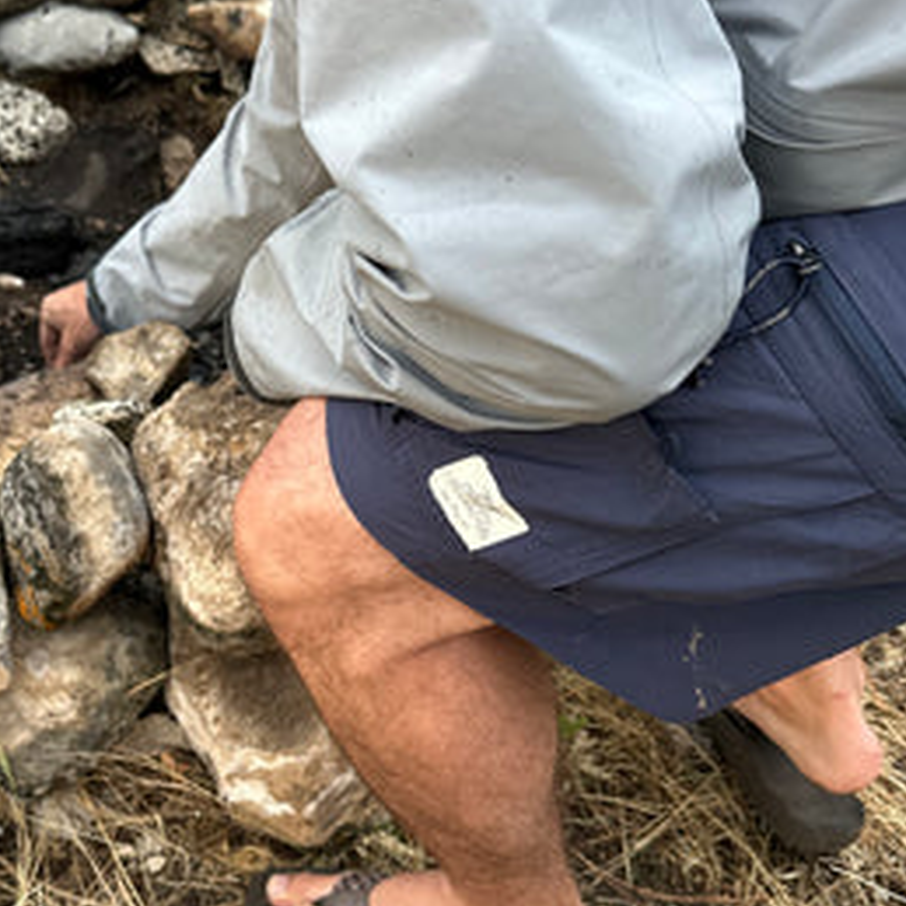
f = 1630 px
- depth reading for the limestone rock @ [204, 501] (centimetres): 126.1
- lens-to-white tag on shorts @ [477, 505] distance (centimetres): 100.4
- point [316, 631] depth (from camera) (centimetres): 111.8
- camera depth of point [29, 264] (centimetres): 164.7
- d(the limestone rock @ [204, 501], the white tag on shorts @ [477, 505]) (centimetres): 31.7
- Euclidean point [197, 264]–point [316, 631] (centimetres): 39.6
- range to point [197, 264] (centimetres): 136.3
